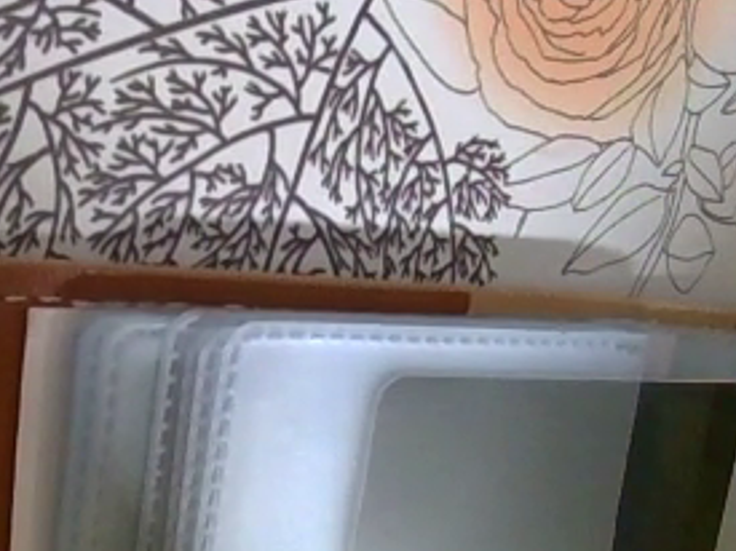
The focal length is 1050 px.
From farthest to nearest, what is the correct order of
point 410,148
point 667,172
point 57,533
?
point 667,172
point 410,148
point 57,533

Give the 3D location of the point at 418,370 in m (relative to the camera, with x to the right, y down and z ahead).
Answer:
(0.005, 0.009, 0.104)

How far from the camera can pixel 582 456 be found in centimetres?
12.1

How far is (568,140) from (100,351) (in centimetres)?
6.2

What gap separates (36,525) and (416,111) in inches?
2.19

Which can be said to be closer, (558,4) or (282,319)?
(282,319)

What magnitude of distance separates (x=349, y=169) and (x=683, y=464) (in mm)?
59

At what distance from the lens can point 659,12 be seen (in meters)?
0.128

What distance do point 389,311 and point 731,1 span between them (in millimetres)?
60

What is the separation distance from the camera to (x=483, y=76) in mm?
113

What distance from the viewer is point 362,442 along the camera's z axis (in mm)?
101

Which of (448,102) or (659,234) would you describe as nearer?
(448,102)

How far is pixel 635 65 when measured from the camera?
0.127 metres

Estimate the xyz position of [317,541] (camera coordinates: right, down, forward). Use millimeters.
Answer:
(-5, 26, 99)

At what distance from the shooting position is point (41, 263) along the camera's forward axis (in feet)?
0.285

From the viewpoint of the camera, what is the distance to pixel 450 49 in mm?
110

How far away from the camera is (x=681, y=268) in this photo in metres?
0.138
